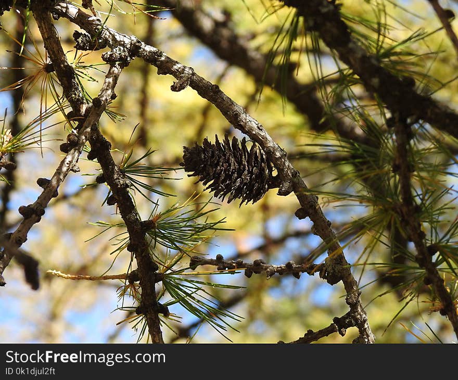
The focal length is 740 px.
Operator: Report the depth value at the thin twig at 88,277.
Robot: 31.1 centimetres or so.
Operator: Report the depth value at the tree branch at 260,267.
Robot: 29.6 centimetres or so.
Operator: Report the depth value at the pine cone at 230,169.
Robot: 29.3 centimetres or so.
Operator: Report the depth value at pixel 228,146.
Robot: 30.0 centimetres or so.
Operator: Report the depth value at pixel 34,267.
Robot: 23.3 centimetres or so.
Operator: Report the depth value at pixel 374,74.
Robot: 24.8 centimetres or so.
